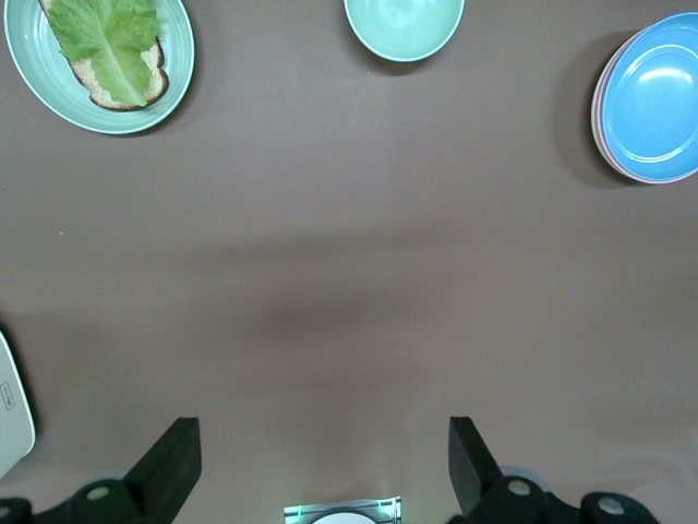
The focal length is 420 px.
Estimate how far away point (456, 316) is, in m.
0.619
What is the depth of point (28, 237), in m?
0.542
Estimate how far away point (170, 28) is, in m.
0.488
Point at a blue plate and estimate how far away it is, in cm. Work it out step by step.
Position in the image: (658, 96)
Edges: (644, 28), (644, 182)
Span in pixels = 182 - 28 = 154 px
Physical span ≈ 18.8 cm
Distance = focal length × physical span / span in pixels = 420 × 18.8 / 154 = 51.3 cm
